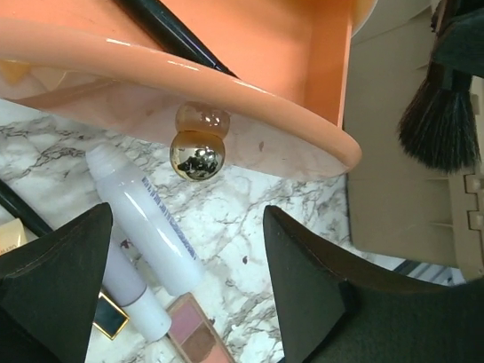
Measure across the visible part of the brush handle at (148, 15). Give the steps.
Real size ~ 1.3 cm
Edges: (140, 24), (161, 2)
Size in the image = sqrt((161 - 140)**2 + (24 - 2)**2) = 30 px
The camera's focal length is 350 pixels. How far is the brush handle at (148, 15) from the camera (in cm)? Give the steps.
Distance = focal length * real size / size in the image = 350 * 1.3 / 30 = 15.2 cm
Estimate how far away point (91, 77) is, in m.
0.100
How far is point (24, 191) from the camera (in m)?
0.288
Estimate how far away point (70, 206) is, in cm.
30.8
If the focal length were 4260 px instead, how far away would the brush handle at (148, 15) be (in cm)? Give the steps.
Distance = focal length * real size / size in the image = 4260 * 1.3 / 30 = 184.6 cm
